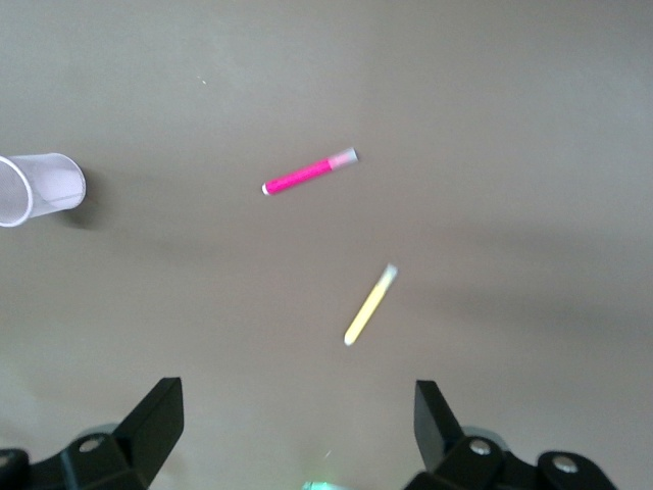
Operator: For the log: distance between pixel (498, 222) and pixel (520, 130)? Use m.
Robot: 0.116 m
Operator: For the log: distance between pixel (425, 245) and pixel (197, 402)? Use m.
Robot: 0.456 m
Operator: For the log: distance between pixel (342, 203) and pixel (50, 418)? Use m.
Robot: 0.671 m
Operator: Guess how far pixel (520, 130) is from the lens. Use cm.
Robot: 47.7 cm
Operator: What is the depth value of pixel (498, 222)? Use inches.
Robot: 20.1 in
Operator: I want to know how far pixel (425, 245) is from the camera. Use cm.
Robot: 53.2 cm
